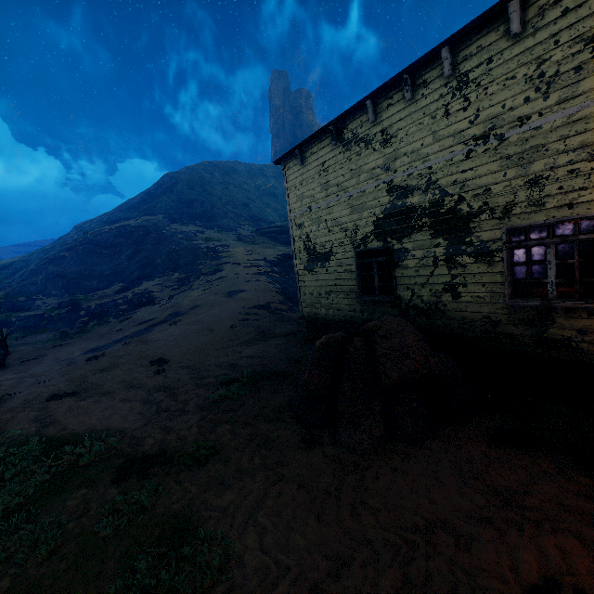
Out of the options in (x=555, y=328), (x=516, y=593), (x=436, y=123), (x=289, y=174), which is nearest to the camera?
(x=516, y=593)

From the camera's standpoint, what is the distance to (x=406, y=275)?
7715 millimetres

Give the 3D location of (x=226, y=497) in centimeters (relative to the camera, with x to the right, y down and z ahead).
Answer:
(-100, 285, 423)

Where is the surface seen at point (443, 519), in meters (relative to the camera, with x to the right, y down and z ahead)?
(1.71, 2.60, 3.48)

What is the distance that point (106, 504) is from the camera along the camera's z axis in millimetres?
4371

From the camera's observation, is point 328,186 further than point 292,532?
Yes

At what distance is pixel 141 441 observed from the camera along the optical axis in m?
6.05

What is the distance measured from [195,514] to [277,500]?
1.10 m

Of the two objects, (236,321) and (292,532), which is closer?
(292,532)

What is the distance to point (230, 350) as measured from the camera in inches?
481

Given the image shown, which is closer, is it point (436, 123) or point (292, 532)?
point (292, 532)

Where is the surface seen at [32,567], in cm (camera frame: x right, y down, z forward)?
(-312, 318, 350)

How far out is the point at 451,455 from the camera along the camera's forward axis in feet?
14.8

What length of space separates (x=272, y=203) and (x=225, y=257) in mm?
33040

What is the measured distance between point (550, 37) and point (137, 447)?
10.2 metres

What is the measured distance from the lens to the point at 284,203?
60.3 meters

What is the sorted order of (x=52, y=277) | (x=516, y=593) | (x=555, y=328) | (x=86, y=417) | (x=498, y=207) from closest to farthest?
1. (x=516, y=593)
2. (x=555, y=328)
3. (x=498, y=207)
4. (x=86, y=417)
5. (x=52, y=277)

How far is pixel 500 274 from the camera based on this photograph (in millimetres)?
5961

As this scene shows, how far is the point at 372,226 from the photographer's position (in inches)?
329

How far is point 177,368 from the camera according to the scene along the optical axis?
10.6 m

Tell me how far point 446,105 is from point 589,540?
7.30m

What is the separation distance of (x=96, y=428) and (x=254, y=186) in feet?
196

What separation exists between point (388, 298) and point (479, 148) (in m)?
3.94
